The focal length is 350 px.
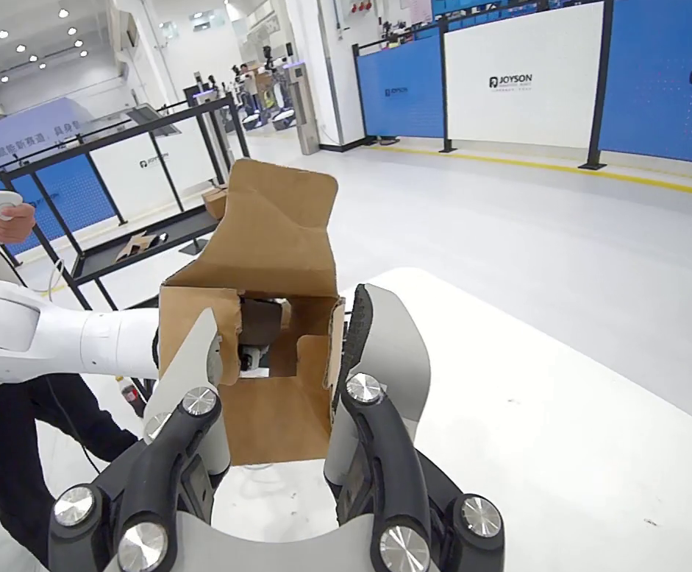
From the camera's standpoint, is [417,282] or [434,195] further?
[434,195]

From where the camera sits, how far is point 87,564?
52 millimetres

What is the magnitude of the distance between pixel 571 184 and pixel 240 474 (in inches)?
113.73

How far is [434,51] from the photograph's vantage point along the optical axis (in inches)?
133.70

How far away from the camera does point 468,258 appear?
6.741 ft

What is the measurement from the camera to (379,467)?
0.242ft

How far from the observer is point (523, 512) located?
36.2cm

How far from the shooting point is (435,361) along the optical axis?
55.7cm

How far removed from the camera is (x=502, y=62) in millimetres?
3003

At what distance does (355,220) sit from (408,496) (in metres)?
2.746

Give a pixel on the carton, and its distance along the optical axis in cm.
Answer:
(273, 285), 16.2 cm

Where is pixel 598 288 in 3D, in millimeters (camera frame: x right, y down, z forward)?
(1090, 20, 1682)

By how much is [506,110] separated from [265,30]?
3660 millimetres

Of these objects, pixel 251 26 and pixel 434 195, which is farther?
pixel 251 26

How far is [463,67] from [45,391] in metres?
3.714

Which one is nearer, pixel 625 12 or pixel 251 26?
pixel 625 12

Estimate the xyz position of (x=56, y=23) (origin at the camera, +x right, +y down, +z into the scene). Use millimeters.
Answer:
(-3790, -3488, 4193)

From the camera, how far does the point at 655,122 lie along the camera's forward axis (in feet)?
7.963
